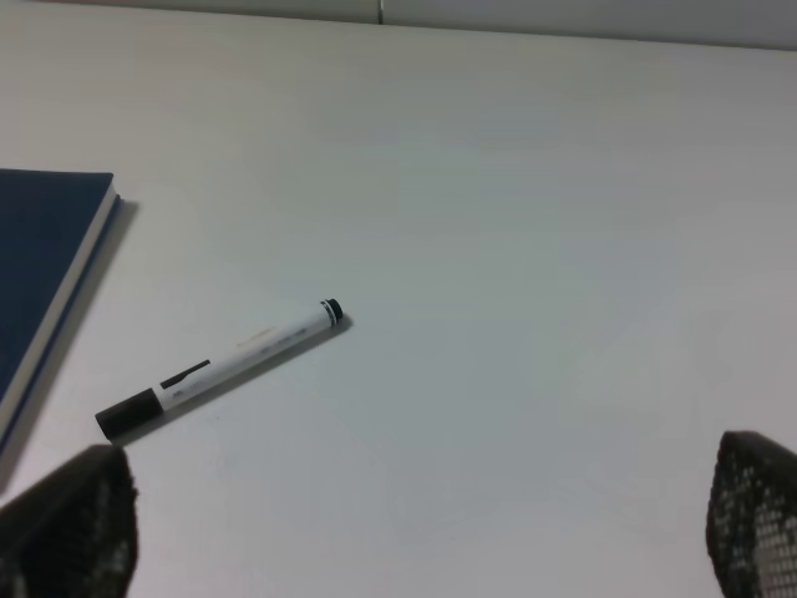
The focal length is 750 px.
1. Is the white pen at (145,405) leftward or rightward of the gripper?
left
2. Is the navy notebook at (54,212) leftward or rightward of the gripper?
left
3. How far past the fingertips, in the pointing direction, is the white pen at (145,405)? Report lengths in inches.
9.8 inches
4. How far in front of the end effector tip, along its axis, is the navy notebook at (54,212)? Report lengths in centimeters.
36.3 centimeters
